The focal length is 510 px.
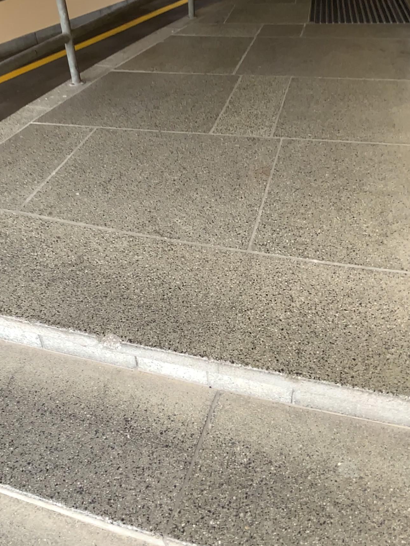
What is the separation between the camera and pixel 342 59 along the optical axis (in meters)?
2.66

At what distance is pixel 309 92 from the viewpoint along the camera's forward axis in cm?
231

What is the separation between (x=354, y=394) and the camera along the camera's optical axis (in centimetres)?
106

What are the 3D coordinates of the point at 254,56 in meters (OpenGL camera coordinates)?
(0.27, 1.19, -2.77)

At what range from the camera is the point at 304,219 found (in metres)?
1.51

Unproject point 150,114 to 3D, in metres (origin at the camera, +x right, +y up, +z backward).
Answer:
(-0.23, 0.69, -2.20)

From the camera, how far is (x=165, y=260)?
4.54ft

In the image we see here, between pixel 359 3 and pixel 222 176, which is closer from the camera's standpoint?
pixel 222 176

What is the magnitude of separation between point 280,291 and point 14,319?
2.19 ft

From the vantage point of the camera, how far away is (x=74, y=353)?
52.0 inches

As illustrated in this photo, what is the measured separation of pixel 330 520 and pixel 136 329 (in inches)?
22.3

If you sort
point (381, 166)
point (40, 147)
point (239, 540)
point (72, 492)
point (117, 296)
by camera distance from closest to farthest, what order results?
point (239, 540)
point (72, 492)
point (117, 296)
point (381, 166)
point (40, 147)

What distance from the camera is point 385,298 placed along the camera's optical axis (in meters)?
1.22

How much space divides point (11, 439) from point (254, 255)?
29.3 inches

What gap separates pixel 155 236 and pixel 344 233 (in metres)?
0.54

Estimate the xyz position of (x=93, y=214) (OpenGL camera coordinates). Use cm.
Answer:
(-35, 18, -158)

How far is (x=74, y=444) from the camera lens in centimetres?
112

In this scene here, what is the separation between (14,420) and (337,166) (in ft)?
4.20

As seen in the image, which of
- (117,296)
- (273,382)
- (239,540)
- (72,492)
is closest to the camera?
(239,540)

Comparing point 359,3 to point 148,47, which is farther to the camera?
point 359,3

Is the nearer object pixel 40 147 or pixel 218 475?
pixel 218 475

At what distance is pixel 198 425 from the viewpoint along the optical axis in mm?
1145

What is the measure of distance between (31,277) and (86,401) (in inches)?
15.0
